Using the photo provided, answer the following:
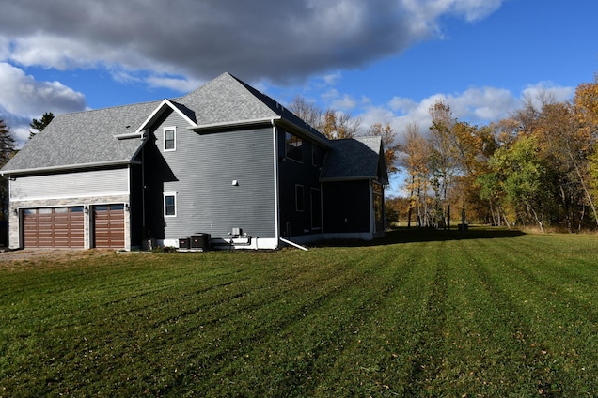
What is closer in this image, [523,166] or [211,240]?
[211,240]

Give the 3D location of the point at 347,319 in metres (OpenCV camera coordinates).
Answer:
(0.67, 1.68, 6.08)

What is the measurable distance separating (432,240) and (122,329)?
59.2ft

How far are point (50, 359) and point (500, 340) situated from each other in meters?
5.02

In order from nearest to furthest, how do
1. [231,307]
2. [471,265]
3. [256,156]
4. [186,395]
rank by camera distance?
[186,395], [231,307], [471,265], [256,156]

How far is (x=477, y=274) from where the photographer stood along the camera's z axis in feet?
32.2

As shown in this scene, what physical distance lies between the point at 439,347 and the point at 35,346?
4659 mm

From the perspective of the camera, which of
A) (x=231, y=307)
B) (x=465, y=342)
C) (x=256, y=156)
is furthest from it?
(x=256, y=156)

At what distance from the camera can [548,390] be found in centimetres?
371

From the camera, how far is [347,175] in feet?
74.0

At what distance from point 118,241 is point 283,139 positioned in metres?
8.34

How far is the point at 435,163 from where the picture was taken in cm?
3779

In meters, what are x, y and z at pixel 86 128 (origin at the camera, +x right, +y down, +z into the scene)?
(-10.77, -3.61, 22.26)

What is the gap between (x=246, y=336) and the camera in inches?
212

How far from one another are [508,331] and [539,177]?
99.7 ft

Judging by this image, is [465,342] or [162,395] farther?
[465,342]

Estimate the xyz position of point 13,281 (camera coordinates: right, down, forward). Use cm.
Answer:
(-677, 195, 1040)

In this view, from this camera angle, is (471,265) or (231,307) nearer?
(231,307)

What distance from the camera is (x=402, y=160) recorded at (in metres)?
41.6

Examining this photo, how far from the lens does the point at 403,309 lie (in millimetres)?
6598

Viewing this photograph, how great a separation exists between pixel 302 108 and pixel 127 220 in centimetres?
2497

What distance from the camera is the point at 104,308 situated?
279 inches

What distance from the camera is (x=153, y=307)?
23.3 feet
